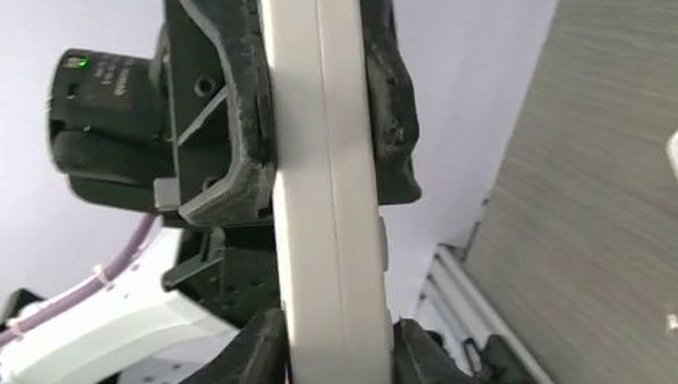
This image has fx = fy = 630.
The point at <405, 208> has a depth from the camera of 77.3cm.
The distance from the camera to the point at <333, 22> is 12.5cm.
From the viewpoint of this photo, the point at <243, 149> is 11.3cm away.
